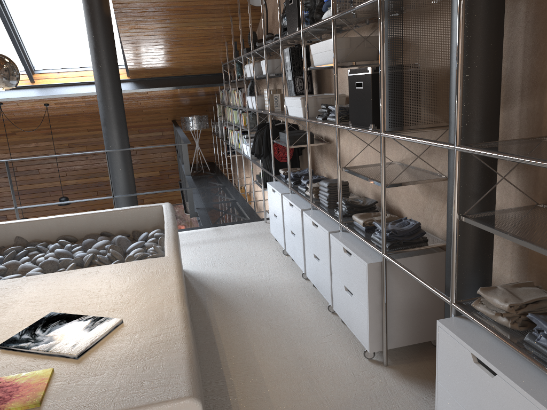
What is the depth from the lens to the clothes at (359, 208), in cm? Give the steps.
Edge pixels: (342, 208), (376, 208)
True span parallel to the image plane ≈ 21.4 cm
Span in the image = 376 - 342 = 34 px
Focal length ≈ 470 px
Depth = focal length × true span / span in the image = 470 × 21.4 / 34 = 295.8 cm
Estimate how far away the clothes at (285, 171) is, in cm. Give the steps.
Edge pixels: (279, 172), (300, 168)
True span parallel to the image plane ≈ 19.5 cm
Span in the image = √((300 - 279)² + (172 - 168)²) = 21 px
Depth = focal length × true span / span in the image = 470 × 19.5 / 21 = 436.4 cm
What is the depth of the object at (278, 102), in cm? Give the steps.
Edge pixels: (278, 93), (279, 112)
True span parallel to the image plane ≈ 17.4 cm
Span in the image = √((279 - 278)² + (112 - 93)²) = 19 px
Depth = focal length × true span / span in the image = 470 × 17.4 / 19 = 430.4 cm
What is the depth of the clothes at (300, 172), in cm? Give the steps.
Edge pixels: (291, 175), (308, 170)
True span parallel to the image plane ≈ 14.8 cm
Span in the image = √((308 - 291)² + (175 - 170)²) = 18 px
Depth = focal length × true span / span in the image = 470 × 14.8 / 18 = 386.4 cm
